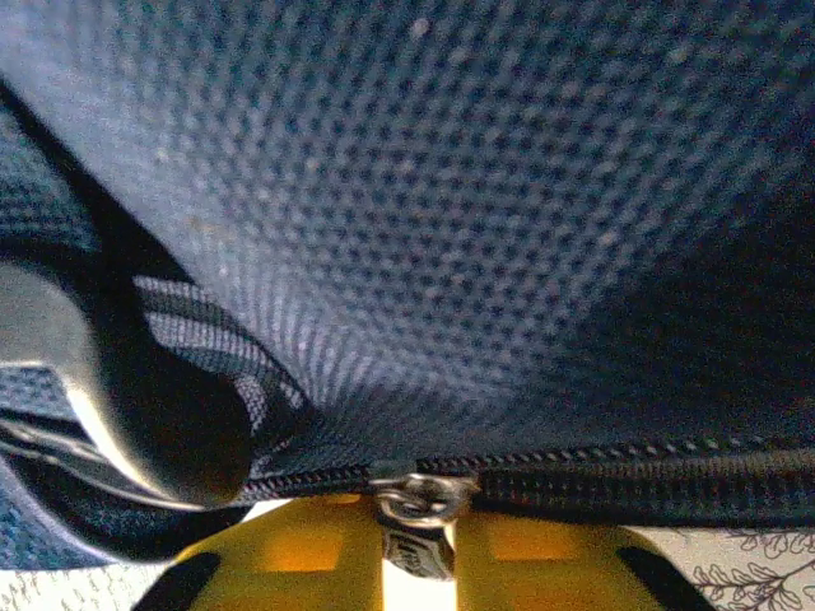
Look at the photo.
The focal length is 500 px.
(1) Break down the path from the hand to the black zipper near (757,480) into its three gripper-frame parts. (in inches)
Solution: 1.9 right, then 0.8 up, then 0.7 back
